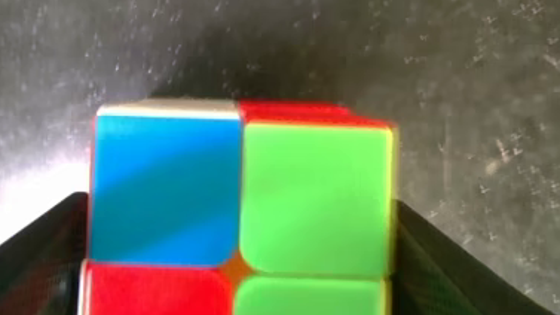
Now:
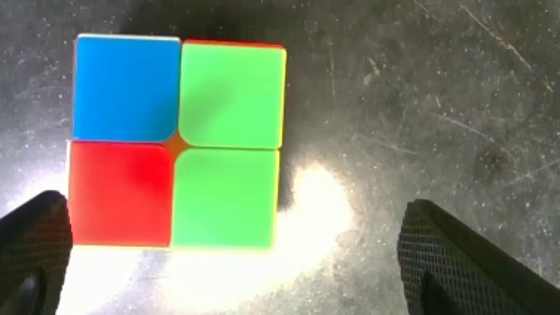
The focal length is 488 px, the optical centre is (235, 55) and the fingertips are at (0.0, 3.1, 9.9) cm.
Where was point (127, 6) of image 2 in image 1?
[198, 33]
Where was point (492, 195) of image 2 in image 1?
out of view
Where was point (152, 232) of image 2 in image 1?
out of view
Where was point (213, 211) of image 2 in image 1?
out of view
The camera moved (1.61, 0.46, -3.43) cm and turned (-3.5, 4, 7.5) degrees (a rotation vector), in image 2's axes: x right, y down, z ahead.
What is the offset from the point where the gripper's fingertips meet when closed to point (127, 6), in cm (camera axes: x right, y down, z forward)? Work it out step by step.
In image 1: (198, 33)
Lens distortion: small
Without the rotation = (198, 33) rotated by (3.5, -4, -7.5) degrees = (159, 10)
Parallax in x = 159 - 127 = 32 px
Pixels from centre = 159 - 235 = -76 px
Depth = (focal length * move right - pixels from centre * move ahead) / parallax = (488 * 1.61 - (-76) * (-3.43)) / 32 = (785.68 - 260.68) / 32 = 525 / 32 = 16.4 cm
Right of the camera = (x - centre x) * depth / focal length = (127 - 235) * 16.4 / 488 = -3.6 cm
Down from the camera = (y - centre y) * depth / focal length = (6 - 55) * 16.4 / 488 = -1.6 cm
Offset = (right, down, depth) - fingertips = (-3.6, -1.6, 16.4) - (0.0, 3.1, 9.9) = (-3.6, -4.7, 6.5) cm
Would closing now pinch that exact spot? no
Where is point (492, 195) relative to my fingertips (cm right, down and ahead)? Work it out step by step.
In image 1: out of view, so can't triangulate
Estimated depth ~ 17.3 cm
Right of the camera = (x - centre x) * depth / focal length = (492 - 235) * 17.3 / 488 = 9.1 cm
Down from the camera = (y - centre y) * depth / focal length = (195 - 55) * 17.3 / 488 = 5.0 cm
Offset = (right, down, depth) - fingertips = (9.1, 5.0, 17.3) - (0.0, 3.1, 9.9) = (9.1, 1.9, 7.4) cm
Would closing now pinch that exact spot? no
